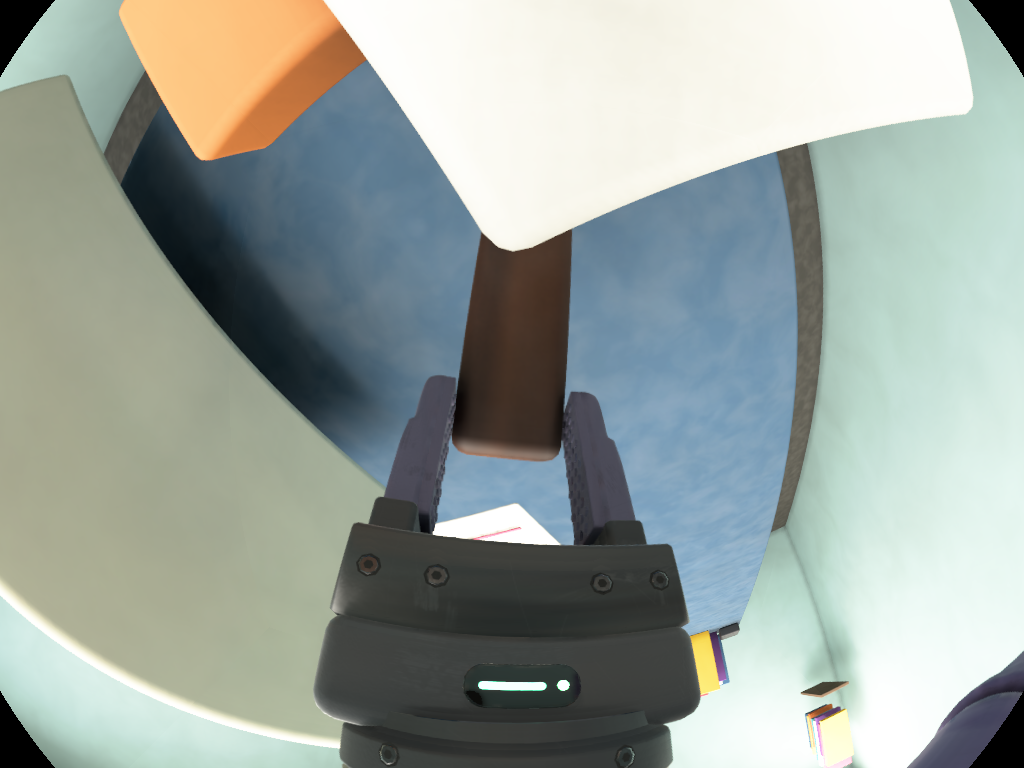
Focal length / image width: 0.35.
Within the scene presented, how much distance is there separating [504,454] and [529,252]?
0.080m

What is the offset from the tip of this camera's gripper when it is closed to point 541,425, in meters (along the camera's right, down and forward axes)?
(0.011, 0.008, -0.006)

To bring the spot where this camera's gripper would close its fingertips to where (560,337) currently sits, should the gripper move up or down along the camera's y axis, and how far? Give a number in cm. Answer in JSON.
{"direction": "up", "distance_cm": 2.4}

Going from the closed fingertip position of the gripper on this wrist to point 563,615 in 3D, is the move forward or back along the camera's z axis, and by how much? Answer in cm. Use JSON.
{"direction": "back", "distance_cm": 7.5}

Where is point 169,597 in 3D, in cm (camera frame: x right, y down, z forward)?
(-15.7, 9.8, 8.9)

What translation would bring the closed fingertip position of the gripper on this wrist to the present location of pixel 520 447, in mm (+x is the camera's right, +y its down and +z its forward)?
(3, 16, -8)

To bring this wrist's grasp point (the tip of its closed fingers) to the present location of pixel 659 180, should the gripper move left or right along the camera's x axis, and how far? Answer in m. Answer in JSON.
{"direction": "right", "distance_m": 0.021}

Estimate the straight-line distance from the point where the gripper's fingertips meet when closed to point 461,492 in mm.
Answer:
301

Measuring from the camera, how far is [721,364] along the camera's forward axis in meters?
0.286

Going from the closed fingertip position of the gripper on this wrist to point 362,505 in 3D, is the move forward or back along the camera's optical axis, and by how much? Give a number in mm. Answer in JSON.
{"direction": "forward", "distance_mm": 108}

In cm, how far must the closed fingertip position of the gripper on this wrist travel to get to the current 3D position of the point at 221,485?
16.4

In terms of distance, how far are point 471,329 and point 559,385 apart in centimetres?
3.8

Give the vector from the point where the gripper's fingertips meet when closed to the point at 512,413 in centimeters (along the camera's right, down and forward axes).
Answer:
(0.1, 0.4, -0.6)

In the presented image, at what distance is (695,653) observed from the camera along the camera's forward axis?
116.5cm

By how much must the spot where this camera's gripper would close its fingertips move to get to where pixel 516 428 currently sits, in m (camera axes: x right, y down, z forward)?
(0.002, 0.009, -0.007)

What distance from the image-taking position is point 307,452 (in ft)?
0.696

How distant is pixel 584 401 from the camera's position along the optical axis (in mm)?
121

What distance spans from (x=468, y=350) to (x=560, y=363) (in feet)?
0.111

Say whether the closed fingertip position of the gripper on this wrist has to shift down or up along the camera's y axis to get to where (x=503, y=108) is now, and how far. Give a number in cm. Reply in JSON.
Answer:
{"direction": "up", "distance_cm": 4.2}

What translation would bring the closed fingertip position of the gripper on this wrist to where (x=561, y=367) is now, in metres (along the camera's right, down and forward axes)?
(0.018, -0.012, 0.000)
